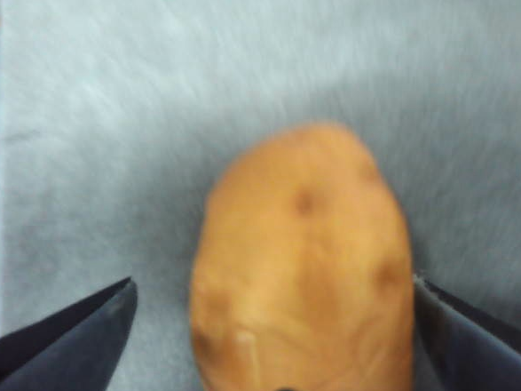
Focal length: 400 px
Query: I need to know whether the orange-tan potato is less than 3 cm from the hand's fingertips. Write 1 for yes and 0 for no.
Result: 0
